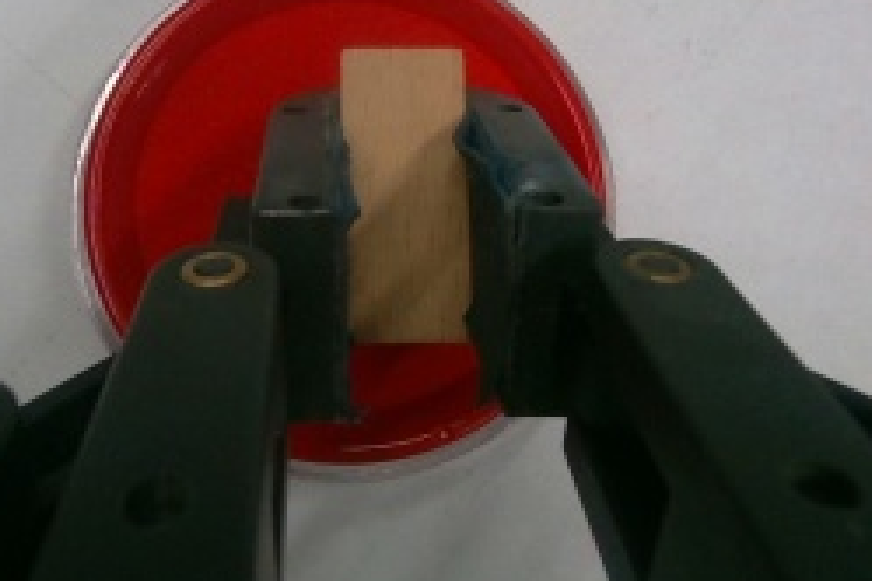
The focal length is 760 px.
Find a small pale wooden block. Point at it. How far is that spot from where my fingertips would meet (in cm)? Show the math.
Where the fingertips would meet: pixel (391, 174), depth ≈ 10.8 cm
Small pale wooden block: pixel (400, 82), depth ≈ 10.0 cm
Ahead = object depth − fingertip depth = 10.0 − 10.8 = -0.8 cm
Right of the fingertips ≈ 0.1 cm
Down from the fingertips ≈ -1.2 cm
Total distance = √(ahead² + right² + down²) = √((-0.8)² + 0.1² + (-1.2)²) = 1.4 cm
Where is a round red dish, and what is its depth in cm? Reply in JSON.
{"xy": [239, 50], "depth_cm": 11.4}
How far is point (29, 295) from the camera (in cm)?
11.8
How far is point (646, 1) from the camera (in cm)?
13.4
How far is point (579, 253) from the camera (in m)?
0.082
